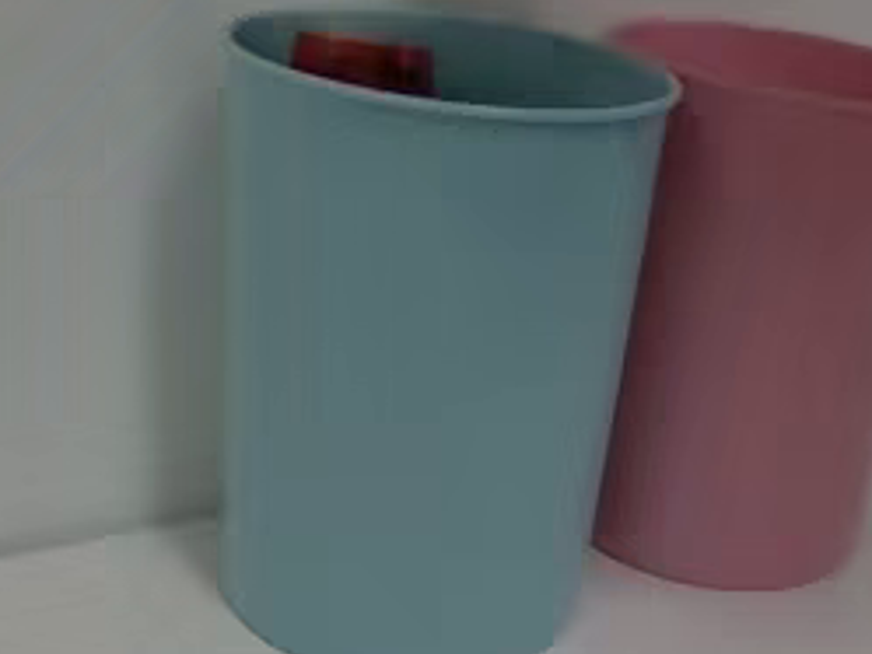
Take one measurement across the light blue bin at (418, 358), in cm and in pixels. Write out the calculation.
Real size ≈ 13.0 cm
Edges: (231, 325), (617, 370)
Size in the image = √((617 − 231)² + (370 − 325)²) = 389 px
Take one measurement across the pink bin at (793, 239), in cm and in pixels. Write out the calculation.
Real size ≈ 24.4 cm
Edges: (779, 584), (799, 36)
Size in the image = √((799 − 779)² + (584 − 36)²) = 548 px
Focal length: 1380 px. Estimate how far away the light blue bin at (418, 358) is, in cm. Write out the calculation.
Distance = focal length × real size / size in the image = 1380 × 13.0 / 389 = 46.1 cm
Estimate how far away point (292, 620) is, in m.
0.491
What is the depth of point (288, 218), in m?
0.425
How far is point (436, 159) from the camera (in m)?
0.406
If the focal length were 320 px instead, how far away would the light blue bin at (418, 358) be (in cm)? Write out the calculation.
Distance = focal length × real size / size in the image = 320 × 13.0 / 389 = 10.7 cm
